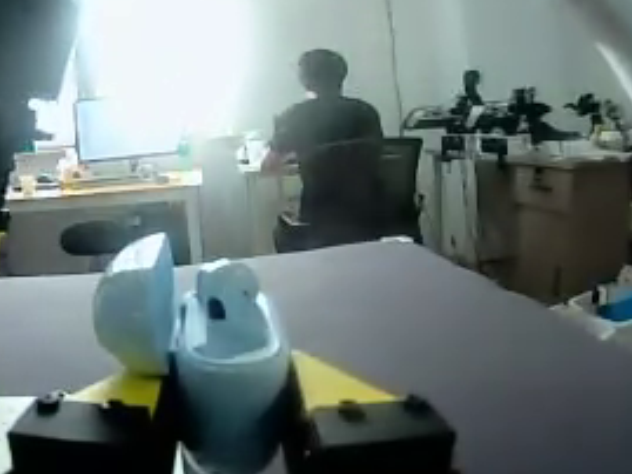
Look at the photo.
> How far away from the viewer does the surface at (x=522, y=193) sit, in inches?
70.9 inches.
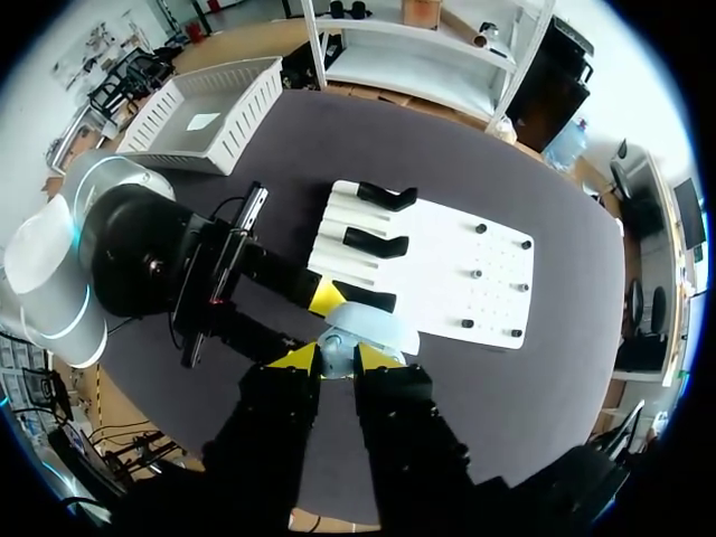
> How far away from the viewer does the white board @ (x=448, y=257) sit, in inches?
10.4 inches.
